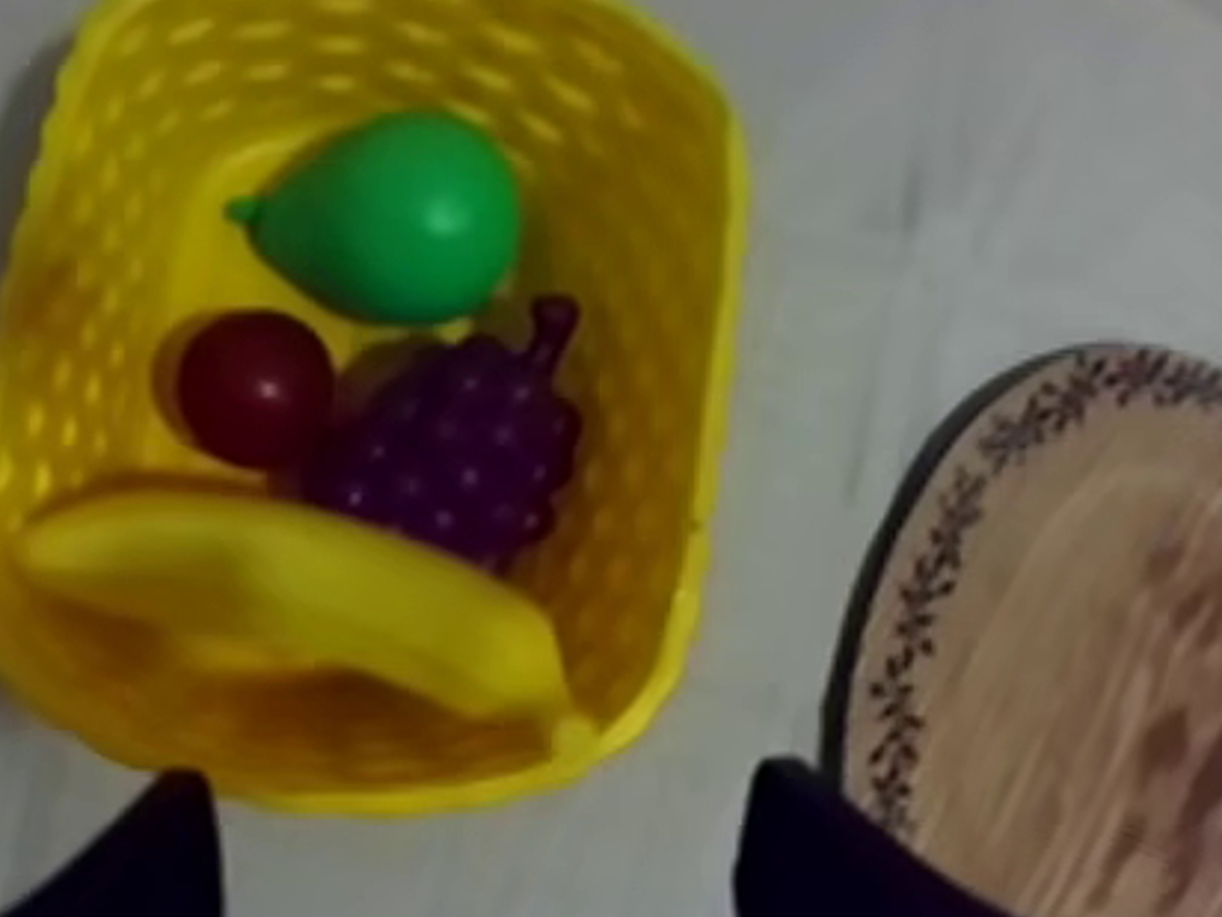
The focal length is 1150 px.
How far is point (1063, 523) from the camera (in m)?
0.415
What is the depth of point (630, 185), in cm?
32.2
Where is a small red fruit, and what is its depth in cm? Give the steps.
Location: (253, 387)
Edges: (176, 390), (333, 390)
Size in pixels = 333 − 176 = 157 px
Actual size ≈ 4.7 cm
Depth = focal length × actual size ÷ size in pixels = 1150 × 4.7 ÷ 157 = 34.4 cm
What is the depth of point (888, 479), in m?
0.409
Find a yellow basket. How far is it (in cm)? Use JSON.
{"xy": [295, 28], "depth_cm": 31.3}
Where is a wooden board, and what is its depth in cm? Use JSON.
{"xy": [1104, 684], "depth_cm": 41.1}
